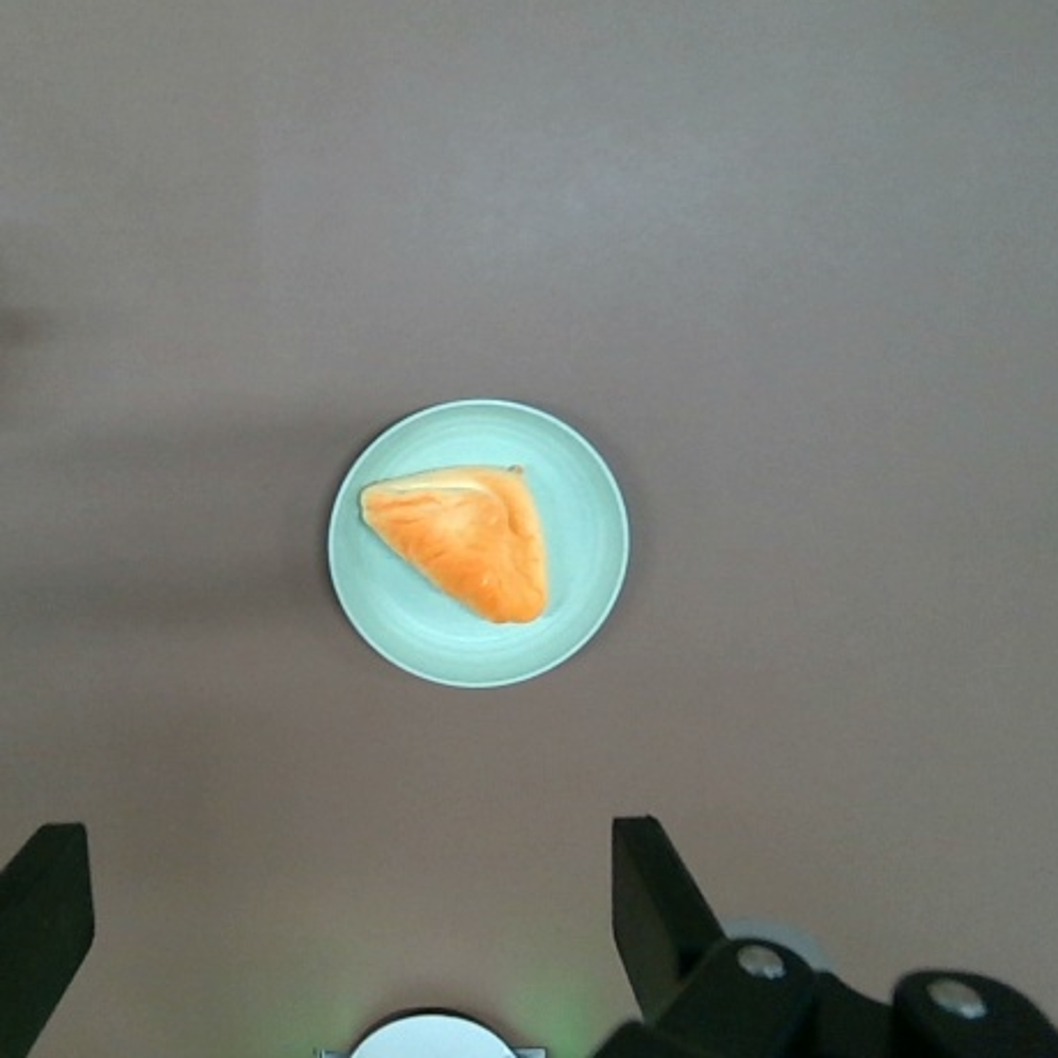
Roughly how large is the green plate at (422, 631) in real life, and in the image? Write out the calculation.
Physical span ≈ 19.9 cm
Edge pixels: (330, 543), (626, 543)
Span in pixels = 626 - 330 = 296 px
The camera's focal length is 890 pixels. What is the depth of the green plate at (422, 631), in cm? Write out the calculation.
Depth = focal length · physical span / span in pixels = 890 · 19.9 / 296 = 59.8 cm
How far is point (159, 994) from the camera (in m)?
0.696
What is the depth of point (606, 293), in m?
0.573
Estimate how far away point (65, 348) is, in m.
0.582
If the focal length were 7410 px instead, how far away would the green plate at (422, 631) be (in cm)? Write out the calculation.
Depth = focal length · physical span / span in pixels = 7410 · 19.9 / 296 = 498.2 cm
